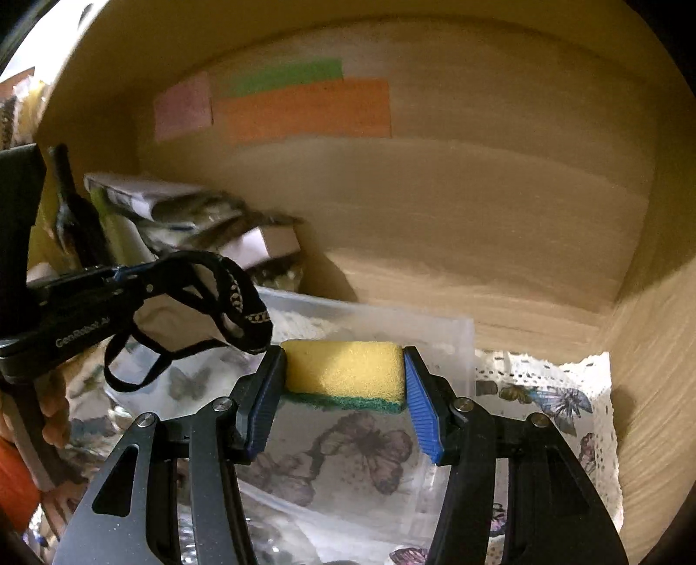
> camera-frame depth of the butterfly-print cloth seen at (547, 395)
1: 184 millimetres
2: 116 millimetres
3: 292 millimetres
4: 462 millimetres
1
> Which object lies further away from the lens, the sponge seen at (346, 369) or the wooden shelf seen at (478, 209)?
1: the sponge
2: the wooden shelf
2
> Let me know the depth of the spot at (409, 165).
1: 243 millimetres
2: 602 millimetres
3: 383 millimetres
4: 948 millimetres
1
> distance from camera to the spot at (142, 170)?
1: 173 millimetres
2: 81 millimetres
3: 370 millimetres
3
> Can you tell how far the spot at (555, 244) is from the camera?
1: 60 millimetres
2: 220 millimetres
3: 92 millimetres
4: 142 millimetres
2
